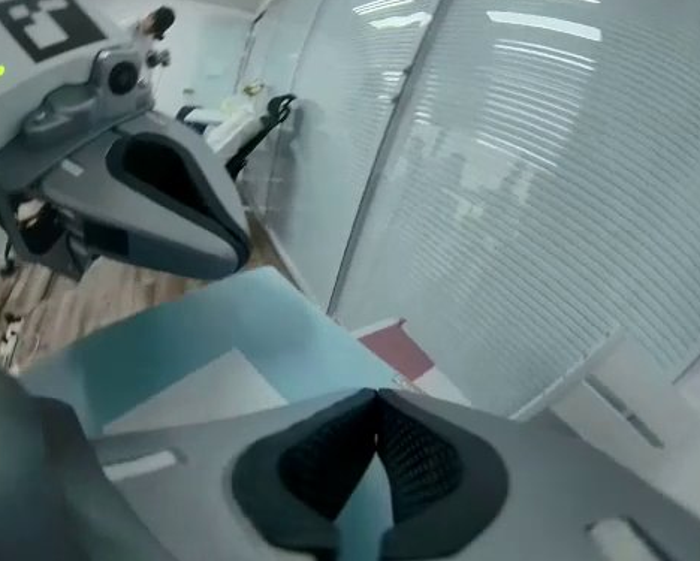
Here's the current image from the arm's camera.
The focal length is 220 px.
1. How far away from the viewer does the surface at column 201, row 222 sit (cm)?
9.7 cm
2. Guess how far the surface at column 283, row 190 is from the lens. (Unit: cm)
148.5 cm
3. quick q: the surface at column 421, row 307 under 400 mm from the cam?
No
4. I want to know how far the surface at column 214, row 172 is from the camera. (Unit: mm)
118 mm
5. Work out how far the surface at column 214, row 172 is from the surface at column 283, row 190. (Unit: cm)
152.5 cm
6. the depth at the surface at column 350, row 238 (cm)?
92.7 cm
